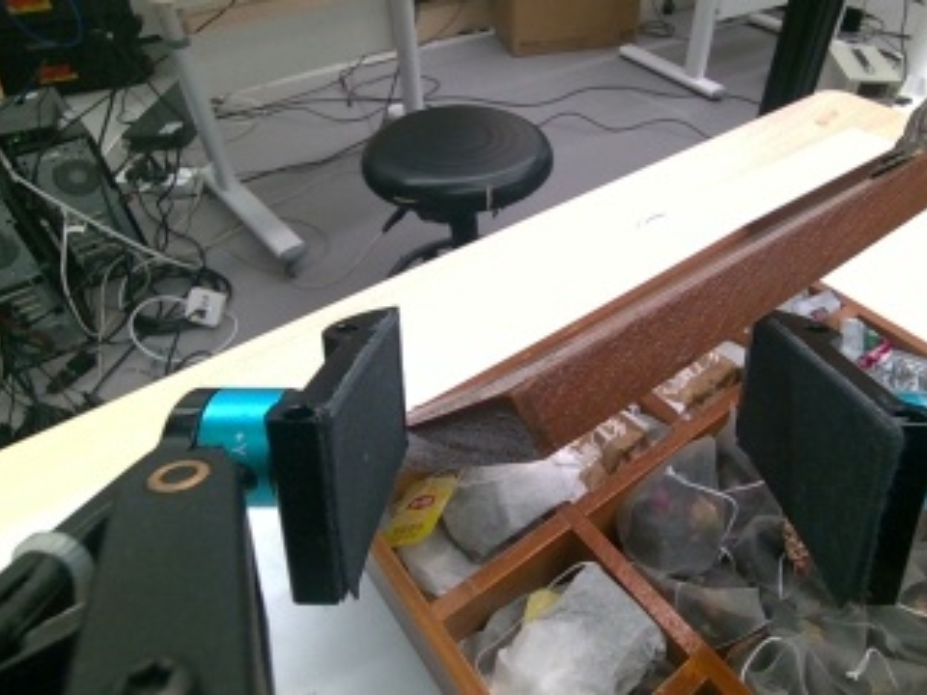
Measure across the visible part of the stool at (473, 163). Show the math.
Real size ≈ 27.7 cm
Endpoints: (389, 199), (542, 135)
Size in the image = √((542 − 389)² + (199 − 135)²) = 166 px
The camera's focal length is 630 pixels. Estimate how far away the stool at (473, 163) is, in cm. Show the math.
Depth = focal length × real size / size in the image = 630 × 27.7 / 166 = 105.1 cm
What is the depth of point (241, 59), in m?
2.037
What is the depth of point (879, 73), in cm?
199.5
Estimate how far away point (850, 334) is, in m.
0.302
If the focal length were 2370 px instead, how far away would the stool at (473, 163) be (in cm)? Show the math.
Depth = focal length × real size / size in the image = 2370 × 27.7 / 166 = 395.5 cm
